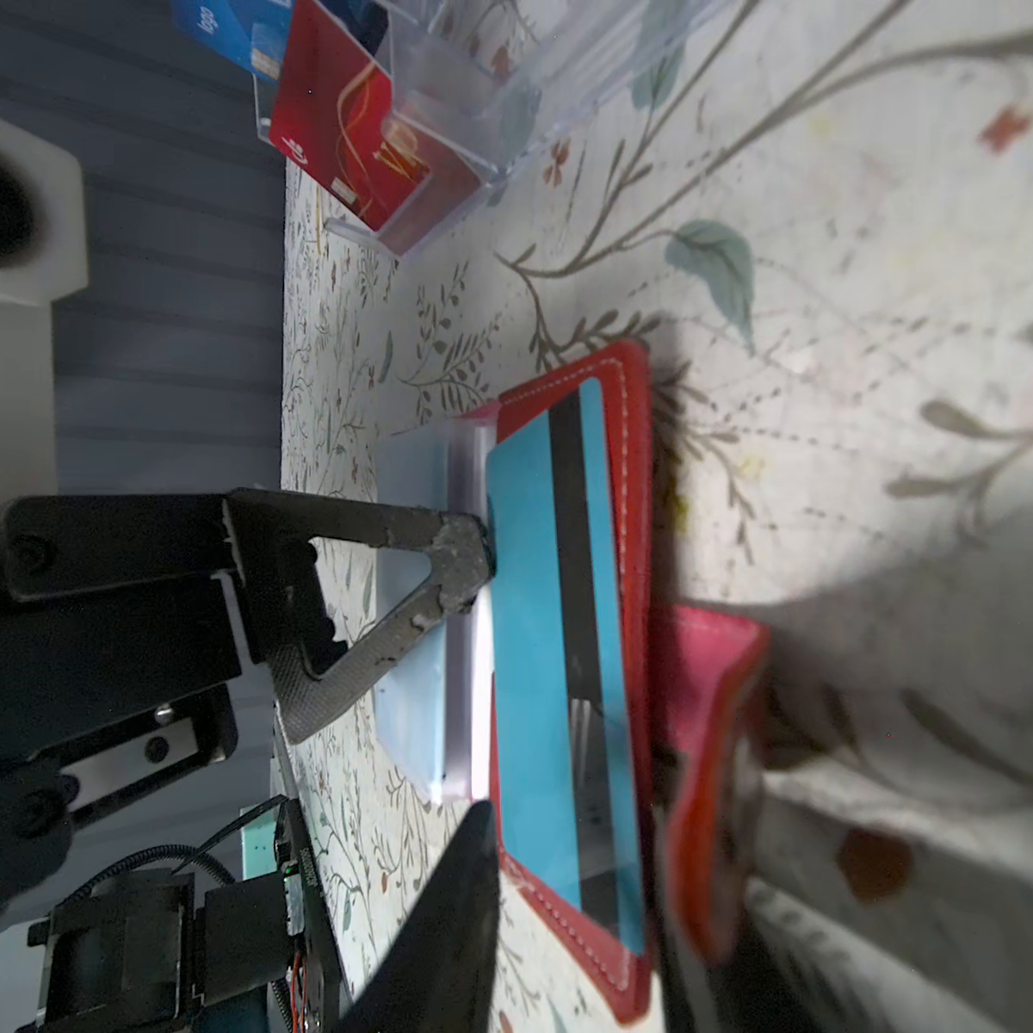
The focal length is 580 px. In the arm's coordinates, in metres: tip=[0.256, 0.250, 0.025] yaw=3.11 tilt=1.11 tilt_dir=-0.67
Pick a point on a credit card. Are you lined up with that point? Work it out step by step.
Credit card: pixel (554, 590)
Spot straight below the gripper: (603, 825)
Error right in the picture ≈ -0.014 m
Error up in the picture ≈ 0.037 m
Picture right, in the arm's axes = (cos(yaw), sin(yaw)) = (cos(3.11), sin(3.11)) = (-1.000, 0.032)
Picture up, in the arm's axes = (-sin(yaw), cos(yaw)) = (-0.032, -1.000)
Move = error right × picture right + error up × picture up = -0.014 × (-1.000, 0.032) + 0.037 × (-0.032, -1.000) = (0.013, -0.037) m
New position = tip + move = (0.256, 0.250) + (0.013, -0.037) = (0.269, 0.213) m
Distance to move = √(0.013² + (-0.037)²) = 0.039 m
Lined up (within 0.02 m)? 0.039 ≥ 0.02, so no
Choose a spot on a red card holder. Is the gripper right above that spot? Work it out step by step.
Red card holder: pixel (618, 970)
Spot straight below the gripper: (603, 825)
Error right in the picture ≈ 0.002 m
Error up in the picture ≈ -0.021 m
Picture right, in the arm's axes = (cos(yaw), sin(yaw)) = (cos(3.11), sin(3.11)) = (-1.000, 0.032)
Picture up, in the arm's axes = (-sin(yaw), cos(yaw)) = (-0.032, -1.000)
Move = error right × picture right + error up × picture up = 0.002 × (-1.000, 0.032) + (-0.021) × (-0.032, -1.000) = (-0.001, 0.021) m
New position = tip + move = (0.256, 0.250) + (-0.001, 0.021) = (0.255, 0.271) m
Distance to move = √((-0.001)² + 0.021²) = 0.021 m
Lined up (within 0.02 m)? 0.021 ≥ 0.02, so no
